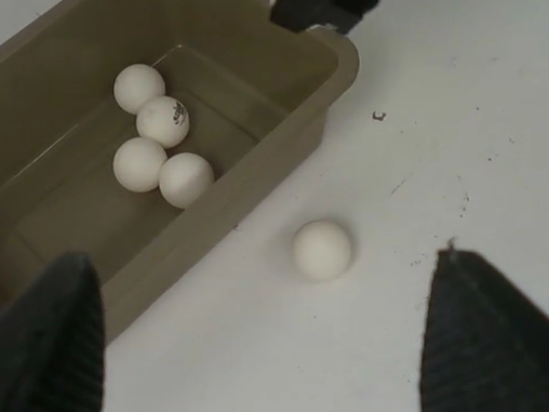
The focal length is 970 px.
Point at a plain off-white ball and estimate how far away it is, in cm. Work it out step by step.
Location: (320, 238)
Opposite edges: (292, 251), (352, 251)
Size in the image = 352 - 292 = 60 px
Actual size: about 3.9 cm
Depth = focal length * actual size / size in the image = 970 * 3.9 / 60 = 63.0 cm
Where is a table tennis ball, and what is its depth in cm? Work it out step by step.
Location: (137, 159)
Opposite edges: (129, 189), (146, 139)
Size in the image = sqrt((146 - 129)^2 + (189 - 139)^2) = 53 px
Actual size: about 3.8 cm
Depth = focal length * actual size / size in the image = 970 * 3.8 / 53 = 69.5 cm
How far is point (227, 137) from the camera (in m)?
0.740
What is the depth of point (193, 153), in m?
0.695
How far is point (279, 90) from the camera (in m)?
0.739
